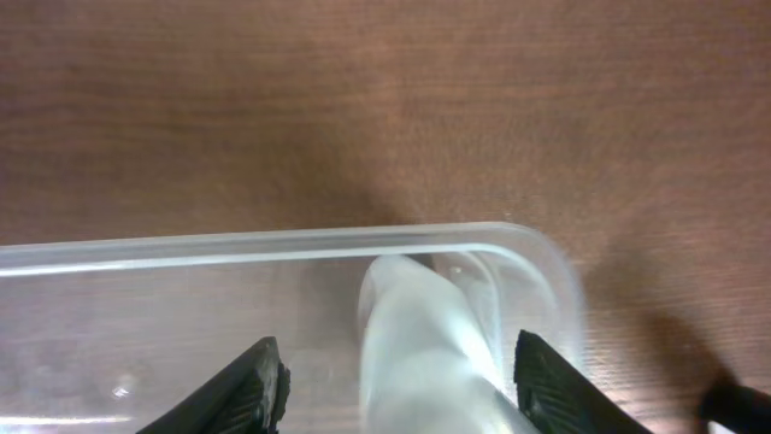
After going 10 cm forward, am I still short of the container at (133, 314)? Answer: no
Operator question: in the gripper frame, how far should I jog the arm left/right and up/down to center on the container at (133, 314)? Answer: left: 11.4 cm; down: 4.4 cm
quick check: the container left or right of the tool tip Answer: left
